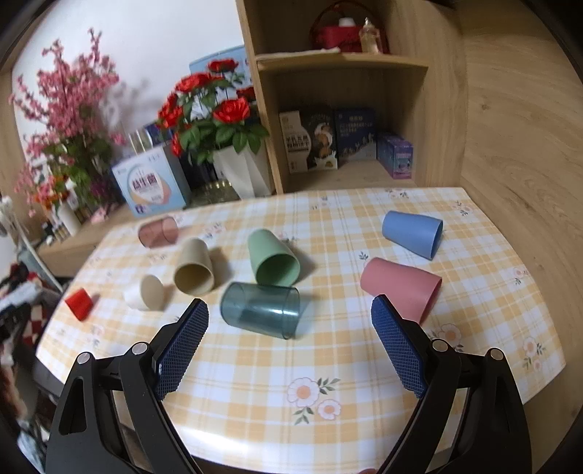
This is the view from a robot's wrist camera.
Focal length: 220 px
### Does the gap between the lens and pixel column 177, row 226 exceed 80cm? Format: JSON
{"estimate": false}

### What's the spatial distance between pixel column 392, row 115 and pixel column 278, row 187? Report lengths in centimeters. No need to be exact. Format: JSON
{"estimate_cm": 52}

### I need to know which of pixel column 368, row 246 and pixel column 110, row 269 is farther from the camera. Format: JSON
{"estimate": "pixel column 110, row 269"}

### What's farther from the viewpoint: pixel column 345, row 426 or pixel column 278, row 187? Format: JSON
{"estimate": "pixel column 278, row 187"}

